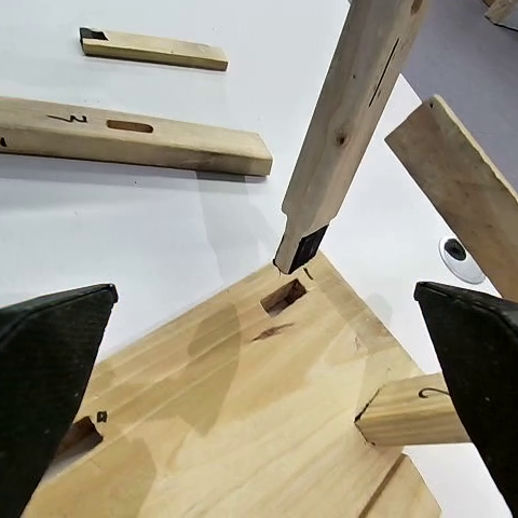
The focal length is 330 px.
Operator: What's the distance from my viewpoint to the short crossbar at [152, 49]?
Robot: Roughly 31.8 cm.
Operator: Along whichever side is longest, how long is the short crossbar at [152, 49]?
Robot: Roughly 14.4 cm.
